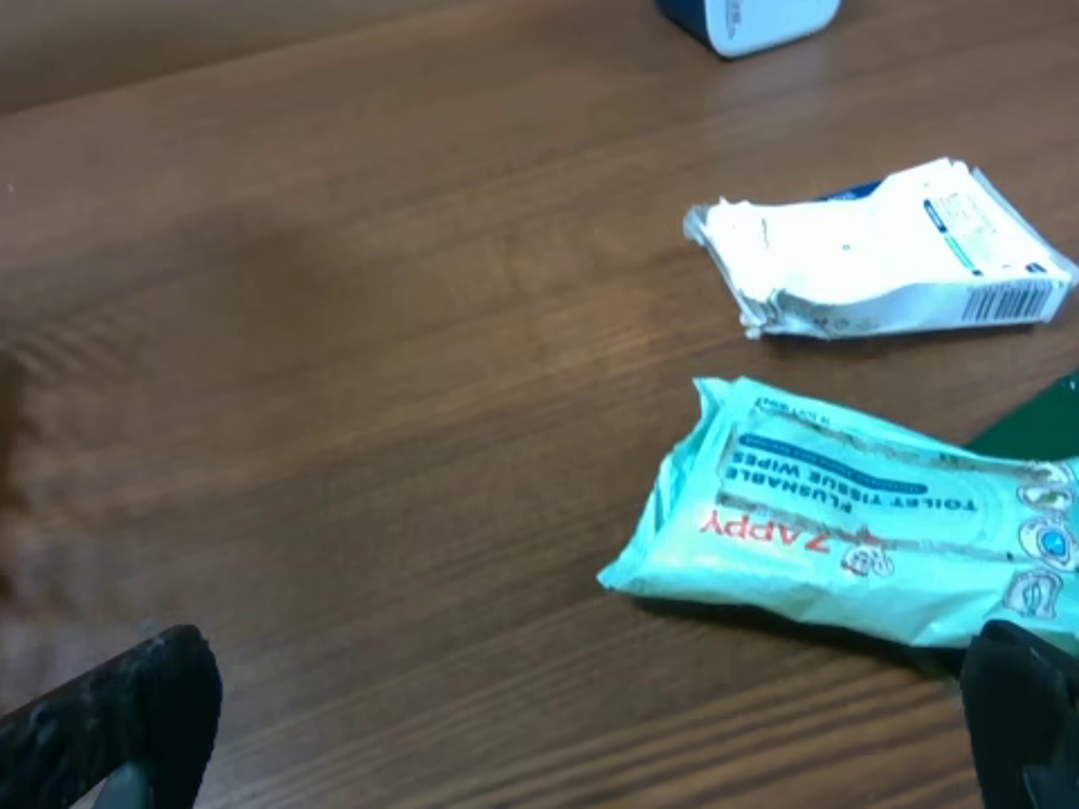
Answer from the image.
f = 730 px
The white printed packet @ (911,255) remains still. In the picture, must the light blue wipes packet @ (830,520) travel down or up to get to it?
up
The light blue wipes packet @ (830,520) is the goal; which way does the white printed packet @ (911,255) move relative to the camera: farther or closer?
closer
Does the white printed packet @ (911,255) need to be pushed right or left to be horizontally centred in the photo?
left
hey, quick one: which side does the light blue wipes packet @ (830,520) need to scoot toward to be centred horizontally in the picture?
left
